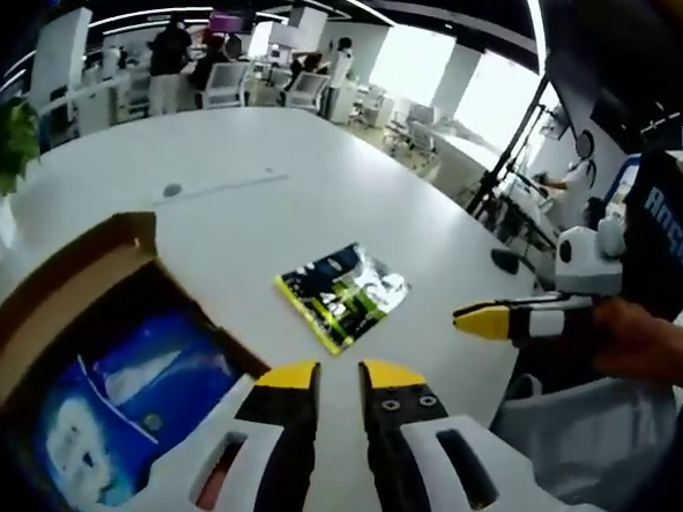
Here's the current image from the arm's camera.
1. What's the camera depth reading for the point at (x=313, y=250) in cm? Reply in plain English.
It's 35.9 centimetres away.
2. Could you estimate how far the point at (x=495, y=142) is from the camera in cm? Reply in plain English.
The depth is 362.5 centimetres.
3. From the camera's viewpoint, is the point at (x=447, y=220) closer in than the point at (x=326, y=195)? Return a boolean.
False
